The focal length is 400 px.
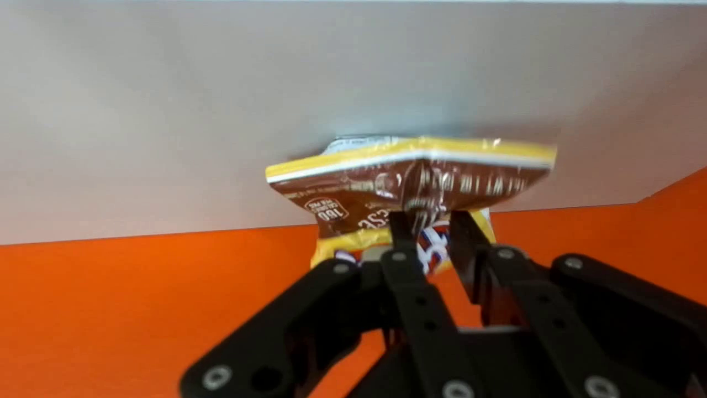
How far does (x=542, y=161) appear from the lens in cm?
15.9

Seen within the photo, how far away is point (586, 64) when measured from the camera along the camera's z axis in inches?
6.51

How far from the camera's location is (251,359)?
83 millimetres

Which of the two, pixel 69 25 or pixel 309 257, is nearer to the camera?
pixel 69 25

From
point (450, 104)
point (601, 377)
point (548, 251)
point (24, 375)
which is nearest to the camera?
point (601, 377)

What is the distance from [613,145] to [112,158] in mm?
269

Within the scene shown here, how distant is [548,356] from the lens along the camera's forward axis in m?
0.078

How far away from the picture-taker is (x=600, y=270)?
114mm

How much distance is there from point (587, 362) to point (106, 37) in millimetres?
155

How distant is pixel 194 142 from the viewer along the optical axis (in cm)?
18.7

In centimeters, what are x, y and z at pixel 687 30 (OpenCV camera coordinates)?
(12.5, -6.2, 15.3)

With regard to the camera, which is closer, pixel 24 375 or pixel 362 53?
pixel 362 53

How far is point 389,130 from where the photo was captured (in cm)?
19.4

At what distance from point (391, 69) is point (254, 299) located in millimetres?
194

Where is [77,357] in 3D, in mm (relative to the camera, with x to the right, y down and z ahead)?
(-178, 104, 256)

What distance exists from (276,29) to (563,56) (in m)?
0.111

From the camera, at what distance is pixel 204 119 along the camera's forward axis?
6.76 inches
